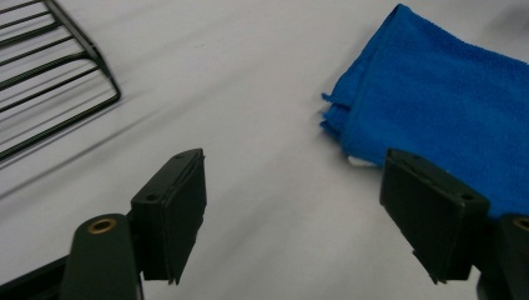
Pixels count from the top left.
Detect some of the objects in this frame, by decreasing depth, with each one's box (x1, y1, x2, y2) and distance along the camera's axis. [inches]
blue towel: [322, 5, 529, 219], 8.2 in
black wire rack: [0, 0, 121, 161], 8.0 in

